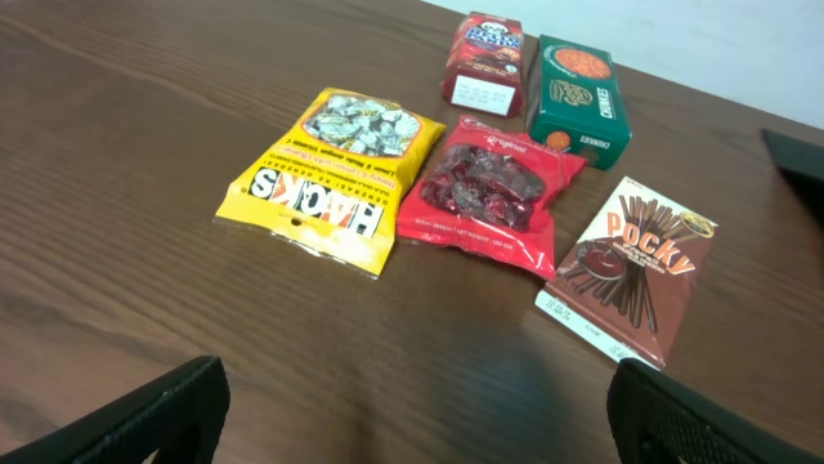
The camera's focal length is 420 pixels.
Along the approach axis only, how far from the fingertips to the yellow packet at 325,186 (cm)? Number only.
18.8

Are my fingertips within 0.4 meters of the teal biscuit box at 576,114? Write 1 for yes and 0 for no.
1

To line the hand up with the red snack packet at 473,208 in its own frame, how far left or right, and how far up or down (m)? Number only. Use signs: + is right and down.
0.038, 0.034

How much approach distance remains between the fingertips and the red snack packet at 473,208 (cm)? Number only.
18.3

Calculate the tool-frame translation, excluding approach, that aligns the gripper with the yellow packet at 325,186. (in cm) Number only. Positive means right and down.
-5.8, 2.1

